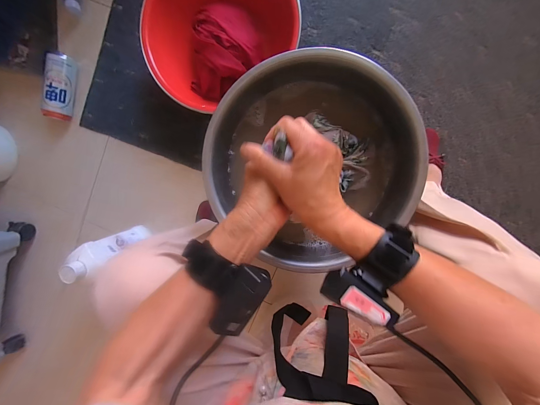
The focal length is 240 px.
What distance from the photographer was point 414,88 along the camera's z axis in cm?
61.1

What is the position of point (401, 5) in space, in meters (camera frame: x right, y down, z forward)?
(0.322, -0.481, 0.588)

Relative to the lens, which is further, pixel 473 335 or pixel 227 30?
pixel 227 30

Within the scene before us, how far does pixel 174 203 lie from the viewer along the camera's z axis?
70.8cm

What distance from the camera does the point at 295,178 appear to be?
23.1cm

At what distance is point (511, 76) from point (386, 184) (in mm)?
471

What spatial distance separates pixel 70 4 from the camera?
2.116 ft

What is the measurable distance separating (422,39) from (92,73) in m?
0.89

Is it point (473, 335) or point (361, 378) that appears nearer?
point (473, 335)

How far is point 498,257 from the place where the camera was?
0.24 metres

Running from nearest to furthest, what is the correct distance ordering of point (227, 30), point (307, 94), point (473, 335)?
1. point (473, 335)
2. point (307, 94)
3. point (227, 30)

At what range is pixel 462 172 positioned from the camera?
62.5 centimetres

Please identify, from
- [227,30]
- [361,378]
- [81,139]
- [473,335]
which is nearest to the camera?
[473,335]

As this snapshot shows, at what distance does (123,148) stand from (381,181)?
0.70 metres

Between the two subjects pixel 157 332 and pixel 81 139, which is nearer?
pixel 157 332

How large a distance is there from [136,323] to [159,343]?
0.101 ft

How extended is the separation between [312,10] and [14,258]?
1089 millimetres

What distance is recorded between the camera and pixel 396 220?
0.40 meters

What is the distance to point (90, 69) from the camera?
2.269 ft

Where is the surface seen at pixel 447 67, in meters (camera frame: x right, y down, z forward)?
(0.442, -0.337, 0.599)

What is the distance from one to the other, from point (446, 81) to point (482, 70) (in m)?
0.09

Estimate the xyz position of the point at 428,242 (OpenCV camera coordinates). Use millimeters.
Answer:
(227, 57, 344)

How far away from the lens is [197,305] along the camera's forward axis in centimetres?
24.4
